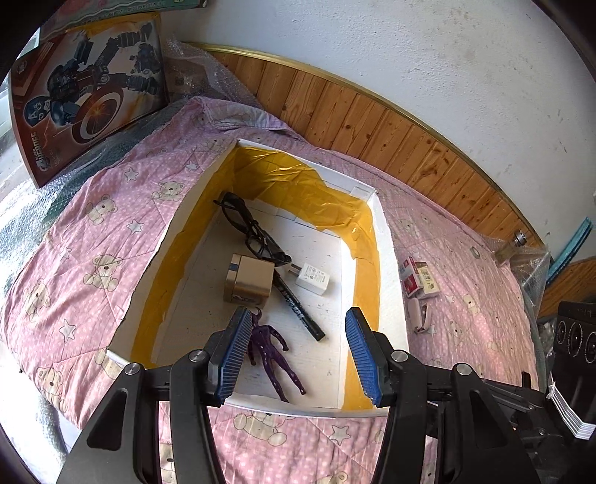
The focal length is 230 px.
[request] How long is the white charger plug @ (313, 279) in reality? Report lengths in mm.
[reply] 63
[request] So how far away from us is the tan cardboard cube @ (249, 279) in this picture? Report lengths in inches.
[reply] 9.8
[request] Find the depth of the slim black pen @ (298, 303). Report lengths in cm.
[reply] 29.1
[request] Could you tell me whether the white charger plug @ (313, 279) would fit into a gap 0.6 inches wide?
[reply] no
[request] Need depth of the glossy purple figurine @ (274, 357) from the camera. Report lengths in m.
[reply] 0.239
